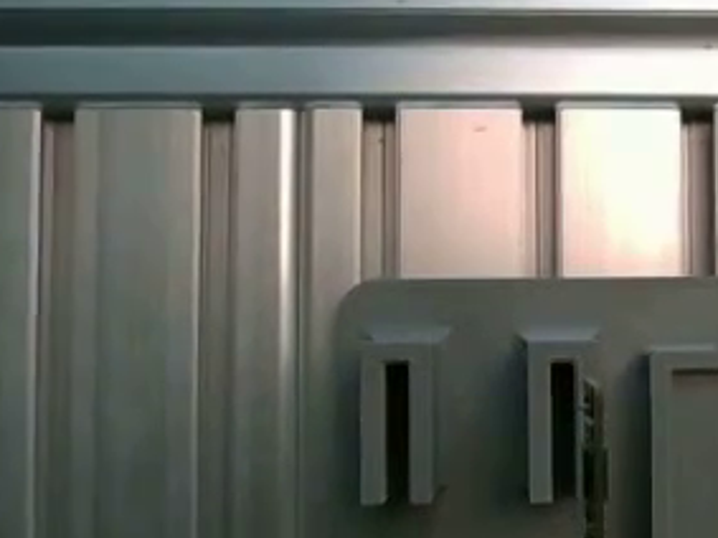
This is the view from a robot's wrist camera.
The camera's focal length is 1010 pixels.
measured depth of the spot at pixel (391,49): 0.254 m
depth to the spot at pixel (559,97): 0.247 m
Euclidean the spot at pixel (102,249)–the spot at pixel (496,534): 0.118 m
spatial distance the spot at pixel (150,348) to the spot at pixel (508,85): 0.109 m
